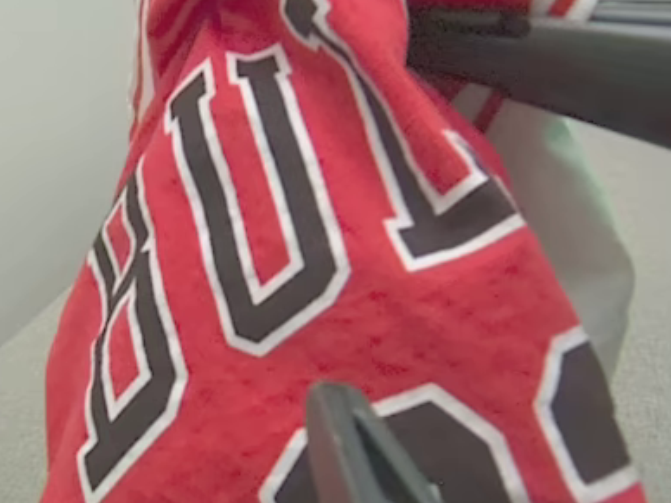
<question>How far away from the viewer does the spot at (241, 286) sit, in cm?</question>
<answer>Somewhere near 14.5 cm.</answer>
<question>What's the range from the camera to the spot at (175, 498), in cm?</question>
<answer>13.5 cm or so.</answer>
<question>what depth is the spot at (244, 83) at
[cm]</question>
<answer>About 16.3 cm from the camera.</answer>
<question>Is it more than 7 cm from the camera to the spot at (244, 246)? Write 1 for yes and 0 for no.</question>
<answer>1</answer>
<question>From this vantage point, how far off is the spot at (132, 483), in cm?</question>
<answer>About 13.8 cm.</answer>
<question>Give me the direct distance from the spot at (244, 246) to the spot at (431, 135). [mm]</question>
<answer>My estimate is 36 mm.</answer>
